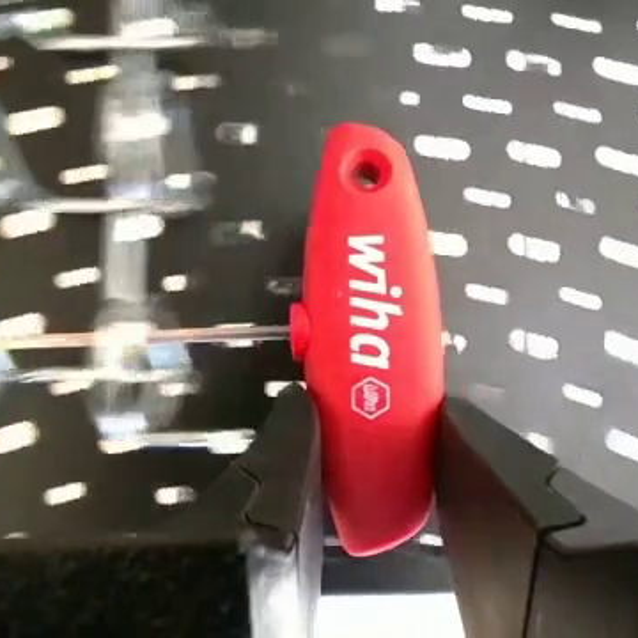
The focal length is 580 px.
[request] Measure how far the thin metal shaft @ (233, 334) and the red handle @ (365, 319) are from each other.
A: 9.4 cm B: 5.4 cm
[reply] B: 5.4 cm
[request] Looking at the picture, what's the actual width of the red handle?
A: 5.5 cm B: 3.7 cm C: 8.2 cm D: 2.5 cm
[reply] D: 2.5 cm
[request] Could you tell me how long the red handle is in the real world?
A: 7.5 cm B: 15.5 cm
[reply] A: 7.5 cm
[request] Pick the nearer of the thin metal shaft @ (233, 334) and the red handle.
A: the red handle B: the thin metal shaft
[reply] A: the red handle
